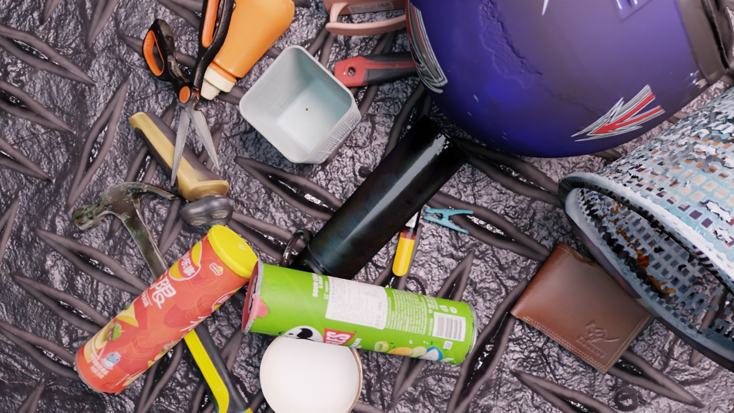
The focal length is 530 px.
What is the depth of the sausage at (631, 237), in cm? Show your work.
Opposite edges: (582, 188), (684, 290)
Real size across the line of sight ≈ 15.7 cm
Size in pixels = √((684 − 582)² + (290 − 188)²) = 144 px
Depth = focal length × real size ÷ size in pixels = 530 × 15.7 ÷ 144 = 57.8 cm
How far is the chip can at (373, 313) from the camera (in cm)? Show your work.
Opposite edges: (246, 295), (475, 331)
Real size across the line of sight ≈ 24.0 cm
Size in pixels = √((475 − 246)² + (331 − 295)²) = 232 px
Depth = focal length × real size ÷ size in pixels = 530 × 24.0 ÷ 232 = 54.8 cm
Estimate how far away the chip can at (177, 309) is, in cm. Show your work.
Opposite edges: (87, 385), (244, 241)
Real size across the line of sight ≈ 23.4 cm
Size in pixels = √((244 − 87)² + (385 − 241)²) = 213 px
Depth = focal length × real size ÷ size in pixels = 530 × 23.4 ÷ 213 = 58.2 cm
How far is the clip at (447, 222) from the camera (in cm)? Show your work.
Opposite edges: (422, 218), (473, 212)
Real size across the line of sight ≈ 5.9 cm
Size in pixels = √((473 − 422)² + (218 − 212)²) = 51 px
Depth = focal length × real size ÷ size in pixels = 530 × 5.9 ÷ 51 = 61.3 cm
